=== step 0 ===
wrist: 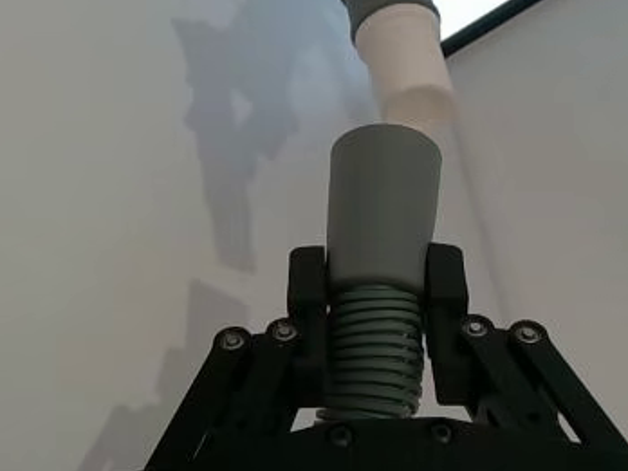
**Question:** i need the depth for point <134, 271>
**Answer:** 26.5 cm

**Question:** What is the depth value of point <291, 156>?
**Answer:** 39.4 cm

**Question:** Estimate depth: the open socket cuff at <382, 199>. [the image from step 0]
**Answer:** 16.9 cm

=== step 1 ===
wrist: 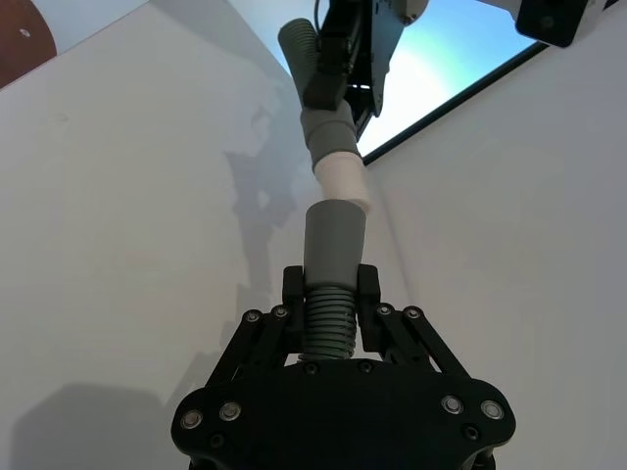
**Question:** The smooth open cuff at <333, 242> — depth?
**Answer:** 17.0 cm

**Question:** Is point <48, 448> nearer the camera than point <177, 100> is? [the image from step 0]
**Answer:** Yes

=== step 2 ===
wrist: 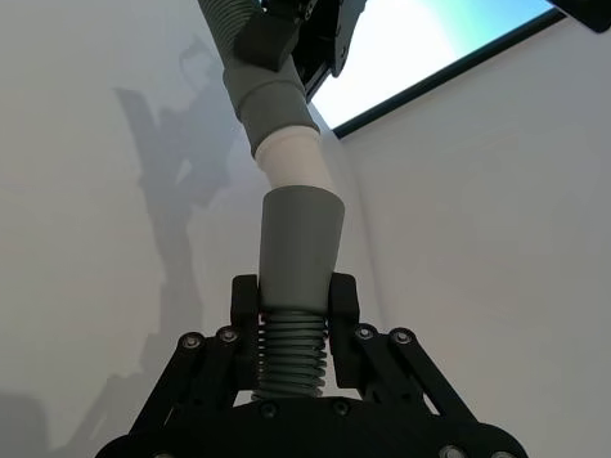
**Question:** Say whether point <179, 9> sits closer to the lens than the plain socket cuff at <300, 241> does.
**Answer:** No

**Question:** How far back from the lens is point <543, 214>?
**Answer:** 75.1 cm

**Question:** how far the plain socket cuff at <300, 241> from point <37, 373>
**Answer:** 11.5 cm

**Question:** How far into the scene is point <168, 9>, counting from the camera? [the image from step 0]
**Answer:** 38.1 cm

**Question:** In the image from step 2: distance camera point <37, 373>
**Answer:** 18.6 cm

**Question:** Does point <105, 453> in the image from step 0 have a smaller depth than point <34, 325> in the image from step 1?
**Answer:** No

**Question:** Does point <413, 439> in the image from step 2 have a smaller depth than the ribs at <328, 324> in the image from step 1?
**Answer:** Yes

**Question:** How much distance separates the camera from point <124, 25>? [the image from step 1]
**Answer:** 36.6 cm

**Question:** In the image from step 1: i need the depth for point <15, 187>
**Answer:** 20.2 cm

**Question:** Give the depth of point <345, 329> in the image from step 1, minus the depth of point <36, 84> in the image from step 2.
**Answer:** -10.4 cm

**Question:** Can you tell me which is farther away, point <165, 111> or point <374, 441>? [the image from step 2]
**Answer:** Point <165, 111>

